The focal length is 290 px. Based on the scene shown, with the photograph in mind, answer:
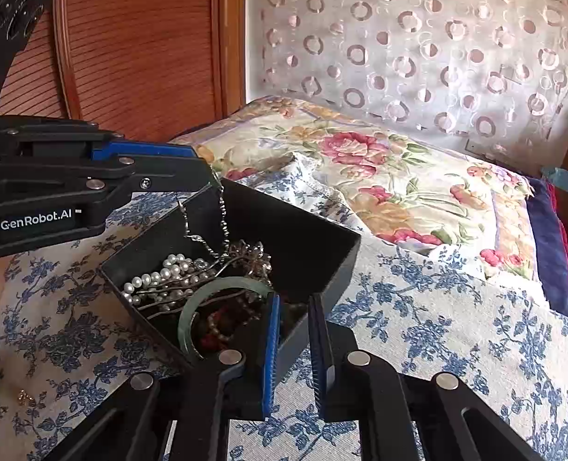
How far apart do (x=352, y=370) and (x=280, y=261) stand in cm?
15.6

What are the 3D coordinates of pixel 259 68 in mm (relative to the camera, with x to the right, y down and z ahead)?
(-202, -1278, 2007)

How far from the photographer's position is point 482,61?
121.5 cm

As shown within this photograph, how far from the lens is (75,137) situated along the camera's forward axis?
0.117 m

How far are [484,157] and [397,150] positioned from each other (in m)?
1.050

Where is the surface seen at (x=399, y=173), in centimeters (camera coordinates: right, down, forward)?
(39.8, -19.6, 91.9)

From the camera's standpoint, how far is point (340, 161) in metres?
0.966

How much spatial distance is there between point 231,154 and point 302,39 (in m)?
1.393

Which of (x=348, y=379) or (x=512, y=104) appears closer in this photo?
(x=348, y=379)

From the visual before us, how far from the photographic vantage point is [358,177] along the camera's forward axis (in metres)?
0.886

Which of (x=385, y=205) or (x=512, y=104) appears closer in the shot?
(x=385, y=205)

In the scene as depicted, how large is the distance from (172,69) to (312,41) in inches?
47.81

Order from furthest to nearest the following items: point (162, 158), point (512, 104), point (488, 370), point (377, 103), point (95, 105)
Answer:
point (377, 103), point (512, 104), point (95, 105), point (488, 370), point (162, 158)

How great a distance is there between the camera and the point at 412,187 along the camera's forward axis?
866 mm

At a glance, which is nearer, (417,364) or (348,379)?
(348,379)

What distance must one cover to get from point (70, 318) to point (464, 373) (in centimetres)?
31.8

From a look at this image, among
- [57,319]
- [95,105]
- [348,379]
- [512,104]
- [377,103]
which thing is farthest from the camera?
[377,103]

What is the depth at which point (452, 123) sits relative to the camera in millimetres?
1576

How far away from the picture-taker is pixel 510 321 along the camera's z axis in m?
0.182

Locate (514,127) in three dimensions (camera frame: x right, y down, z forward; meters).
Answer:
(1.487, -0.674, 1.322)

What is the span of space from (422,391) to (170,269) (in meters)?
0.182

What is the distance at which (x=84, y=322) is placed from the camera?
0.189m

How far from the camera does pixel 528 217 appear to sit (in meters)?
0.750
